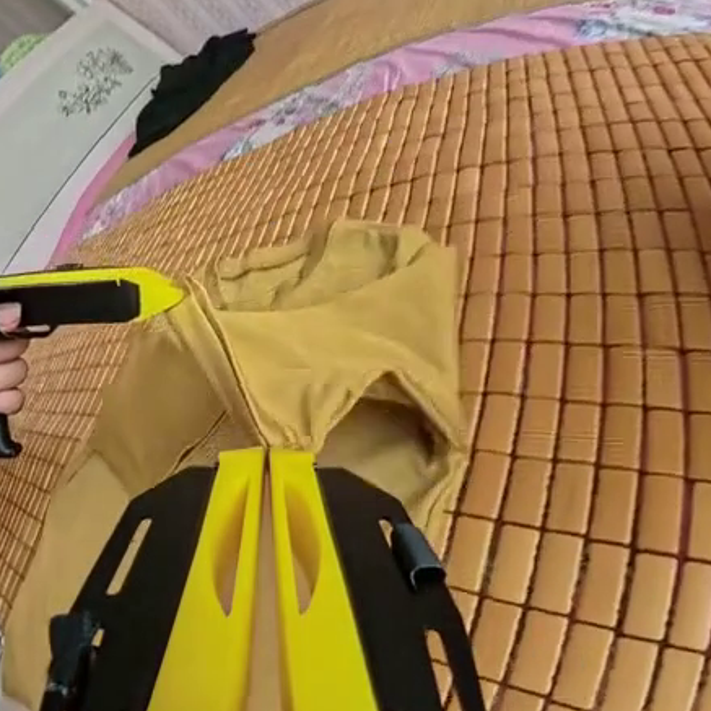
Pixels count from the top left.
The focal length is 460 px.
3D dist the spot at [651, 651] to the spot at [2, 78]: 1835 millimeters
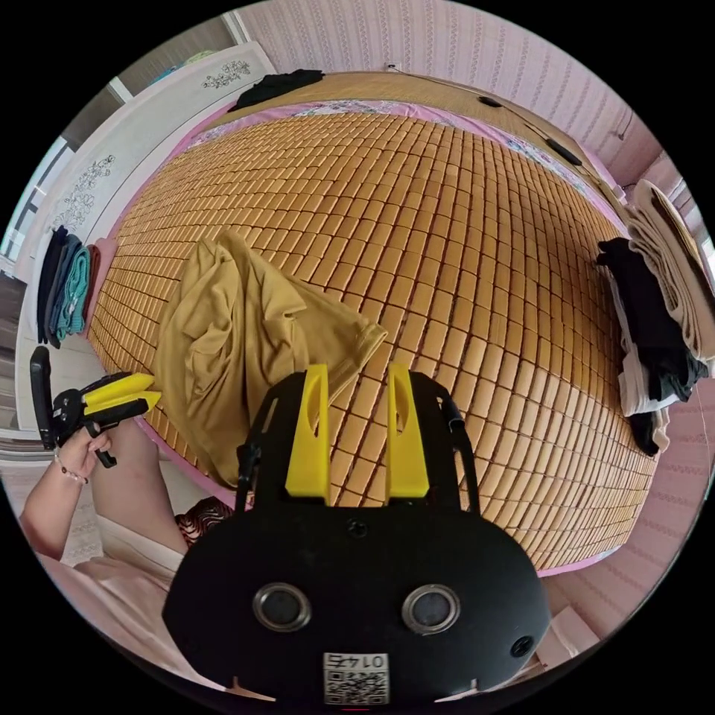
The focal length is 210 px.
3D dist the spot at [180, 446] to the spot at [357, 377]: 254 millimeters
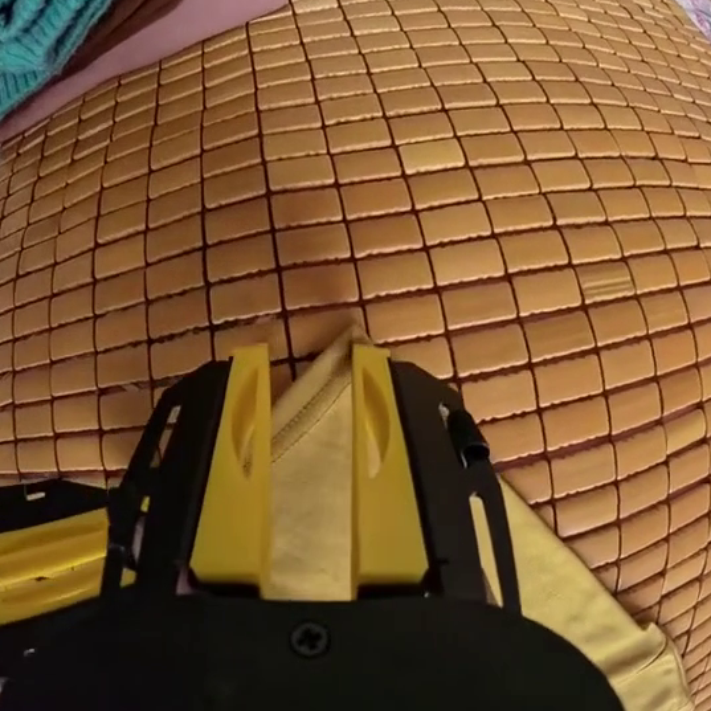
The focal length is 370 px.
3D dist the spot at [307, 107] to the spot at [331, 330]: 124 millimeters
